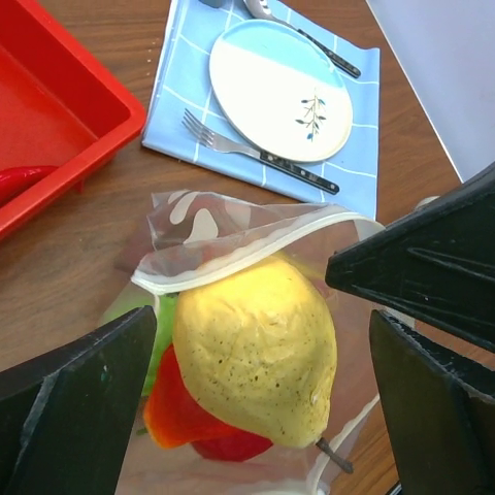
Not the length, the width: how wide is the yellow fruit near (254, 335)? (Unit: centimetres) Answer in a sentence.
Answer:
The physical width of the yellow fruit near (254, 335) comes out to 6.5 centimetres.
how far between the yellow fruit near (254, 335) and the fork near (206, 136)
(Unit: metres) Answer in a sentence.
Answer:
The fork near (206, 136) lies at a distance from the yellow fruit near (254, 335) of about 0.354 metres.
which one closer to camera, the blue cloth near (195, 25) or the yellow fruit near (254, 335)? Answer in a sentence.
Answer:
Of the blue cloth near (195, 25) and the yellow fruit near (254, 335), the shallower in depth is the yellow fruit.
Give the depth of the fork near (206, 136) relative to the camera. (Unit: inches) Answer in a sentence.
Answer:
The fork near (206, 136) has a depth from the camera of 18.1 inches.
